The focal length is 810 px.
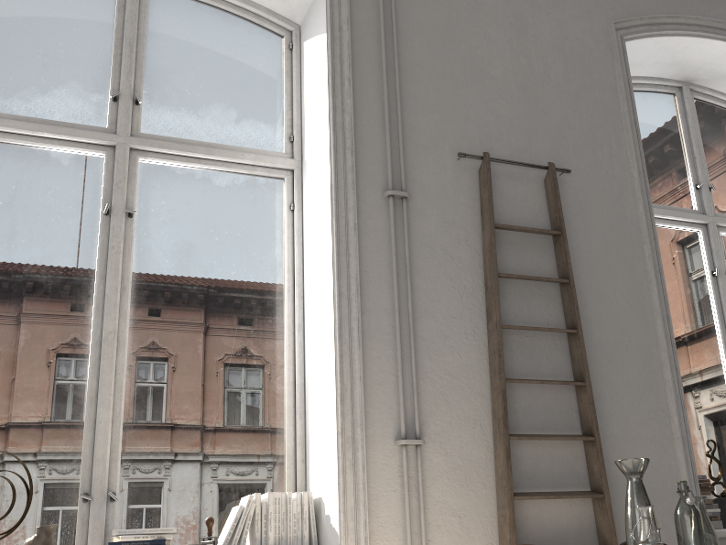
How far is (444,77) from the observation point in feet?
13.8

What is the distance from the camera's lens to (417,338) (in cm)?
366

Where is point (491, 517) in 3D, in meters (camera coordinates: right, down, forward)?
(0.56, 1.06, 3.49)

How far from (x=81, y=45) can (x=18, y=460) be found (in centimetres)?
209

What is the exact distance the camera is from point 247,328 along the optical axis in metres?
3.94

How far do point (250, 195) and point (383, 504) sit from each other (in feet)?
5.62

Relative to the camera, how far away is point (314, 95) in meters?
4.17

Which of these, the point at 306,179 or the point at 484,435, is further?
the point at 306,179

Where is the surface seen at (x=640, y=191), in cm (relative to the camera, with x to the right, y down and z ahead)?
(151, -44, 437)

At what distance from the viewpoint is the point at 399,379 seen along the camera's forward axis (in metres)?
3.52

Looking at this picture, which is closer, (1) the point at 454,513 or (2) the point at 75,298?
(1) the point at 454,513

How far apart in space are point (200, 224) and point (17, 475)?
1429 millimetres

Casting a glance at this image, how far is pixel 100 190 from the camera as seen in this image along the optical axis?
392cm

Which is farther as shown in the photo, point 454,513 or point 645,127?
point 645,127

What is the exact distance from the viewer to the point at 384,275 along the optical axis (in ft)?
12.2

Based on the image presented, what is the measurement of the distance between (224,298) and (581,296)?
1.77 meters

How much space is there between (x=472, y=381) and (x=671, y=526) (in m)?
1.20

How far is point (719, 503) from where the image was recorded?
4.31 meters

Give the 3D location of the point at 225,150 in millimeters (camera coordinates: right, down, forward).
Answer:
(-695, -618, 4159)

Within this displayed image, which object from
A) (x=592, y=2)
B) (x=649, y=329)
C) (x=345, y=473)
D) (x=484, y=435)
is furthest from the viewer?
(x=592, y=2)

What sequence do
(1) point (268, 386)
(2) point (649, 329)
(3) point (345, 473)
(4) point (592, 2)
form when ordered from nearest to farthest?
(3) point (345, 473) → (1) point (268, 386) → (2) point (649, 329) → (4) point (592, 2)

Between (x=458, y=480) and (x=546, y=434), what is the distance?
49 centimetres

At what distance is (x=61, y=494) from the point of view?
3427 mm
